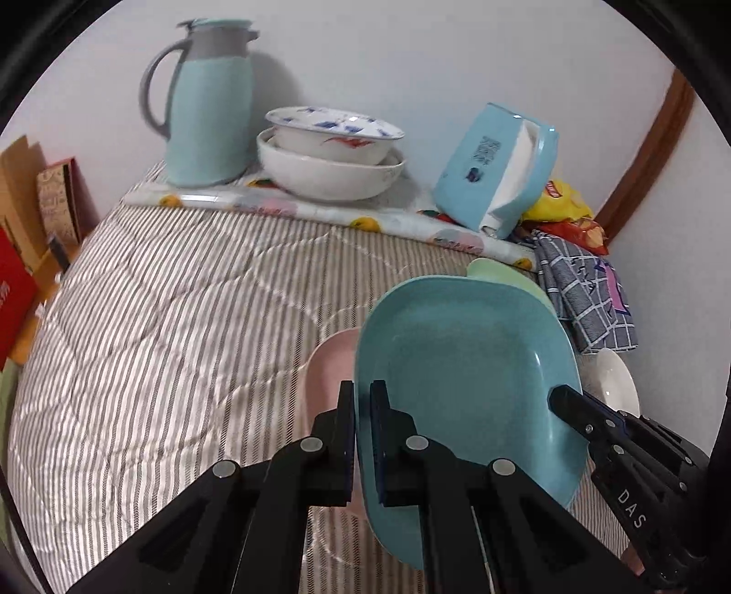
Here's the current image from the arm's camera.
- Length of the straight line joining pixel x=373, y=498 and pixel x=265, y=128 (mm)?
= 492
- Which one's nearer, pixel x=225, y=444 or pixel x=505, y=174?
= pixel x=225, y=444
- Depth comparison between pixel x=265, y=128 and pixel x=373, y=498: which is farther?
= pixel x=265, y=128
- how far away is pixel x=569, y=460 from the camera in this shot
Answer in mm.
= 114
- Depth-wise, which is further back, pixel x=392, y=360 or pixel x=357, y=158?
= pixel x=357, y=158
- How far is it from pixel x=357, y=158 over to pixel x=569, y=460 (mm)?
= 328
